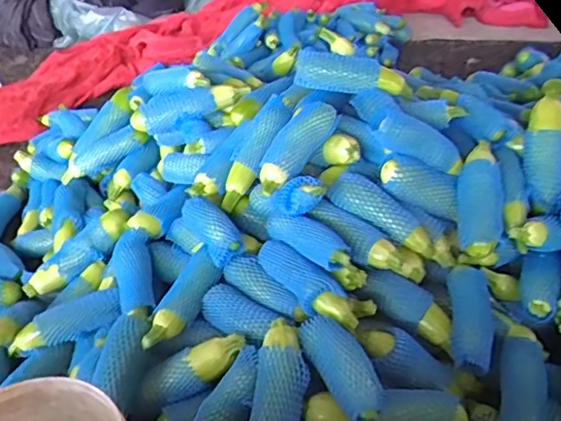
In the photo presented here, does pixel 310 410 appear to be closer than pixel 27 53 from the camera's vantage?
Yes

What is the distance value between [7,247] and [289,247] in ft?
2.51

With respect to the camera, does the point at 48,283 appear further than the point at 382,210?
Yes

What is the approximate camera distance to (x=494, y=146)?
110.1 cm

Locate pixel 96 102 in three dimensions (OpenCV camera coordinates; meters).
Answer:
(-0.654, -0.384, 2.076)

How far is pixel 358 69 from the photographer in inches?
44.92

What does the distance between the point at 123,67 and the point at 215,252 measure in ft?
4.85

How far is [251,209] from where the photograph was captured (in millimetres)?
1088

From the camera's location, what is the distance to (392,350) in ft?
2.92

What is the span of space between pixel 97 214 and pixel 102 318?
0.922 ft

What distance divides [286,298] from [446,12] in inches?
85.02

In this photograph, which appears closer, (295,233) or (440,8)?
(295,233)

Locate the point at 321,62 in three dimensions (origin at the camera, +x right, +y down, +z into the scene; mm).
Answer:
(81, -292, 1150)

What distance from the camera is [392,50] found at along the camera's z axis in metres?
2.25

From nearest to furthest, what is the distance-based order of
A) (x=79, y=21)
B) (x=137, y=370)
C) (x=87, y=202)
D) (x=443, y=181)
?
(x=137, y=370) < (x=443, y=181) < (x=87, y=202) < (x=79, y=21)

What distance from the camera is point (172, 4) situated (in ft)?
8.90

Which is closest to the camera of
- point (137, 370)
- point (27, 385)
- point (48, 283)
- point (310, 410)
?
point (27, 385)

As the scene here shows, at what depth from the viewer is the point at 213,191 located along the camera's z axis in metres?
1.11

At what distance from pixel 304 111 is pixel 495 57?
1636 millimetres

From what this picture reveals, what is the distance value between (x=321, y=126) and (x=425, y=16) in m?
1.88

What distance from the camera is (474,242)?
0.95 metres

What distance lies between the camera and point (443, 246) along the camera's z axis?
1012 millimetres

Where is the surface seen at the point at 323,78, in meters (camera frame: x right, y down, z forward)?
(0.085, -0.262, 1.159)
